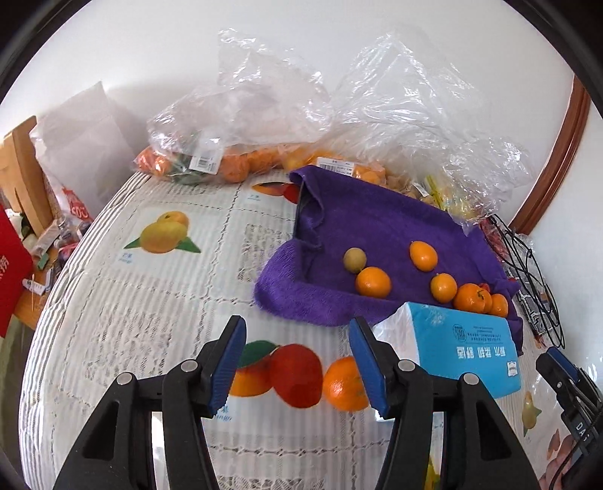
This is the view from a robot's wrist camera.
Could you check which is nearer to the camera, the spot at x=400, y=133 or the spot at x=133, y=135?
spot at x=400, y=133
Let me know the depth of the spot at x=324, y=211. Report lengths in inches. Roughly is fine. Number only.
11
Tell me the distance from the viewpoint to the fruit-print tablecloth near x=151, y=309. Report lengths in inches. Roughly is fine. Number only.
7
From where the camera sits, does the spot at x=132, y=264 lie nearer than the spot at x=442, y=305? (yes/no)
Yes.
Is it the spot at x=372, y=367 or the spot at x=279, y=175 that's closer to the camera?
spot at x=372, y=367
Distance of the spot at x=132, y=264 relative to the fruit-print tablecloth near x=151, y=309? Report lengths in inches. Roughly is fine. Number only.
2
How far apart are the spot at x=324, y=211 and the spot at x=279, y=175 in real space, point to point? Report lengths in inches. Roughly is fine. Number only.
4
